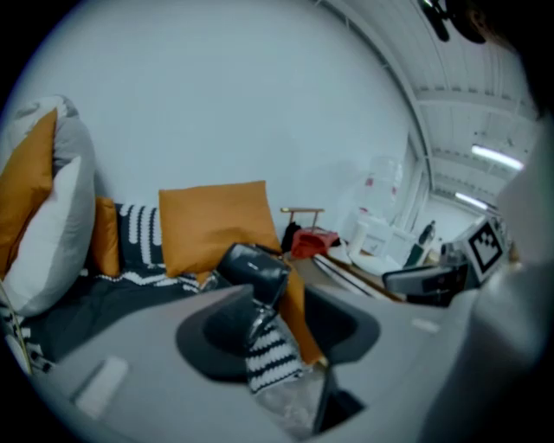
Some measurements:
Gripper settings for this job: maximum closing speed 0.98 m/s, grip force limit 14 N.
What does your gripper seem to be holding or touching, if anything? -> It seems to be at a shiny black item, though it's hard to tell whether the gripper is actually holding it.
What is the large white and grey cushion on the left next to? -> It is next to an orange pillow that leans against it.
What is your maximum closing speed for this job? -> The maximum closing speed is 0.98 m/s.
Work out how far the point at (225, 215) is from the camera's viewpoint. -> 20.5 inches
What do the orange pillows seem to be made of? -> They seem to be made of soft fabric.
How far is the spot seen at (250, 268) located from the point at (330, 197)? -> 31.7 inches
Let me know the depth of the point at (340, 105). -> 29.1 inches
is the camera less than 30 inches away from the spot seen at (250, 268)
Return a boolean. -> True
